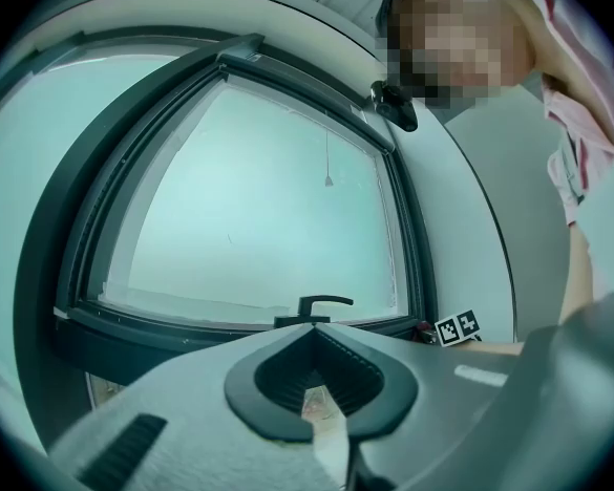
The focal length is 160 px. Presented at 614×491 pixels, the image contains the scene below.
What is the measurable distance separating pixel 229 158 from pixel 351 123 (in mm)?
509

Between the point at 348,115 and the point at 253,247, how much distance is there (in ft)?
2.067

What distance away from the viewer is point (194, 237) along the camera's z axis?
0.264 meters

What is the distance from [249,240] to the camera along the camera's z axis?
31.6cm

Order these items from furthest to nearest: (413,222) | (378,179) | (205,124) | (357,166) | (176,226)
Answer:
(378,179), (357,166), (413,222), (205,124), (176,226)

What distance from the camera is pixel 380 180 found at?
66.9 cm

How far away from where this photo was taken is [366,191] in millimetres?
588

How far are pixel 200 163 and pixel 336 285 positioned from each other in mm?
442

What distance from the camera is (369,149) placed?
26.06 inches

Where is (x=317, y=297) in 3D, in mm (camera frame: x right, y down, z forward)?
(21, 106, 314)

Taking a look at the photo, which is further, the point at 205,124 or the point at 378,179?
the point at 378,179

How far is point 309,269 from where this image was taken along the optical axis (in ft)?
1.203

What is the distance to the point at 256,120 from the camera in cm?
41.9

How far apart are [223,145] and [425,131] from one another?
2.845ft

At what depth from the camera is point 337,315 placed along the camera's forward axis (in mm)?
367

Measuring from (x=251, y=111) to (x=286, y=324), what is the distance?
0.622m

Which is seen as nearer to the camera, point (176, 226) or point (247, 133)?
point (176, 226)

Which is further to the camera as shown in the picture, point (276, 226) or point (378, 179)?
point (378, 179)

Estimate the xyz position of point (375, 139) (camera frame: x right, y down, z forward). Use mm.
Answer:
(304, -481, 605)

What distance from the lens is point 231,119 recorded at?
375 millimetres

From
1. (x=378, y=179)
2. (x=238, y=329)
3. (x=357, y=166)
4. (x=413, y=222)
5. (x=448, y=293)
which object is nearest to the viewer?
(x=238, y=329)

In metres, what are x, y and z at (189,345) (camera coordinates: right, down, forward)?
(-0.149, 0.126, 0.153)

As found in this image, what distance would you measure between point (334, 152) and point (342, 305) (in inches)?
21.35
